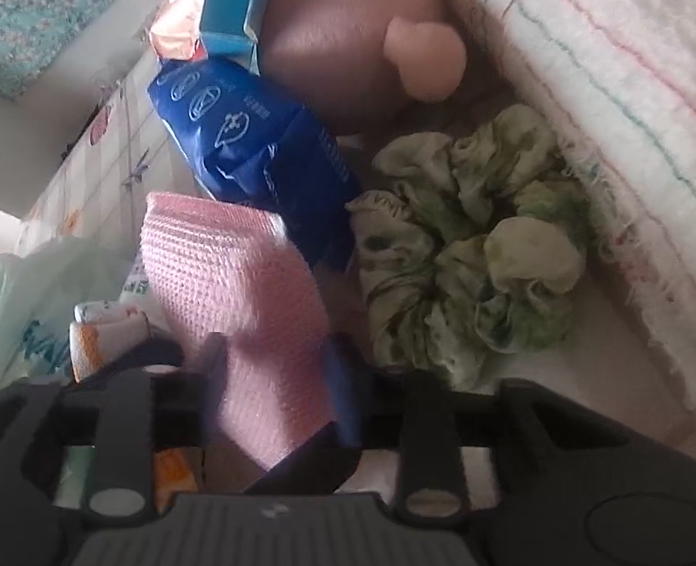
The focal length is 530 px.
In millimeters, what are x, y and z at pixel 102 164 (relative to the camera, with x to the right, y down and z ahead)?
(-235, -112, 468)

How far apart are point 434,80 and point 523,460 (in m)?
0.105

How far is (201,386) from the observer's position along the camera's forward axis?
0.096 meters

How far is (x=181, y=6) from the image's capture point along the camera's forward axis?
12.41 inches

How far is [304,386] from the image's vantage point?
0.125 meters

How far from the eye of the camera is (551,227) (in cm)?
12.4

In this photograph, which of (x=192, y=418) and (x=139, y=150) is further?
(x=139, y=150)

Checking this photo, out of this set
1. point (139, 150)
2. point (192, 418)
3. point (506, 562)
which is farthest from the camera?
point (139, 150)

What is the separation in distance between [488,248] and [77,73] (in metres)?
2.214

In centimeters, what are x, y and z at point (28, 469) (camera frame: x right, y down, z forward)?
(-4.3, 2.7, 6.2)

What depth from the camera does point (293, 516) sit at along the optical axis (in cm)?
5.9

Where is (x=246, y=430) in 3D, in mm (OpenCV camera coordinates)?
(-26, 39, 135)

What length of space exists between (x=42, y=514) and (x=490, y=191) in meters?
0.125

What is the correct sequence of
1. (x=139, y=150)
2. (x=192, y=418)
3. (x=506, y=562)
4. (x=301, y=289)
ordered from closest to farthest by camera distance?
(x=506, y=562), (x=192, y=418), (x=301, y=289), (x=139, y=150)

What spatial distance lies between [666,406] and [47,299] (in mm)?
311

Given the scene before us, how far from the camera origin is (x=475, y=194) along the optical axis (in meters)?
0.137

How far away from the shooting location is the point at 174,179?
1.083ft

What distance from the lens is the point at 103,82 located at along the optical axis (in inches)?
74.90

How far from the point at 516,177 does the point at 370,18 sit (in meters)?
0.060

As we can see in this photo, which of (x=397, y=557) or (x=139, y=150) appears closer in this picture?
(x=397, y=557)

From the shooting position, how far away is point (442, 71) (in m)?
0.139

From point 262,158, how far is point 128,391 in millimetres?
77
